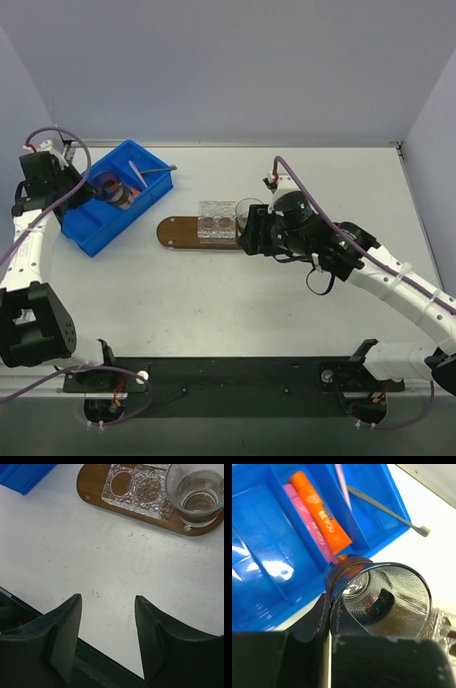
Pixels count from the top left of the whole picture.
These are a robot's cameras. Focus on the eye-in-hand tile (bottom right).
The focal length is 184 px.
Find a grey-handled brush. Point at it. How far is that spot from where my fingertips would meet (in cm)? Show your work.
Where the fingertips would meet: pixel (333, 599), depth: about 14.9 cm
Grey-handled brush: pixel (387, 510), depth: about 33.6 cm
Forward = object depth - fingertip depth = 33.6 - 14.9 = 18.7 cm
Right of the fingertips: about 9.3 cm
Down from the fingertips: about -14.0 cm
Total distance = sqrt(forward^2 + right^2 + down^2) = sqrt(18.7^2 + 9.3^2 + (-14.0)^2) = 25.1 cm
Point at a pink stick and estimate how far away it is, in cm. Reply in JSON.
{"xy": [305, 520], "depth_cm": 29.9}
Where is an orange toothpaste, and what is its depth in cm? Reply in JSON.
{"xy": [322, 513], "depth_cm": 31.7}
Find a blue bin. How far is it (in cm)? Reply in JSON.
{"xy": [242, 557], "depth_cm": 28.7}
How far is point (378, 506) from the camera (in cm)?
33.9
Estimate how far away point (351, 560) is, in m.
0.18
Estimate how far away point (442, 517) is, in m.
0.50
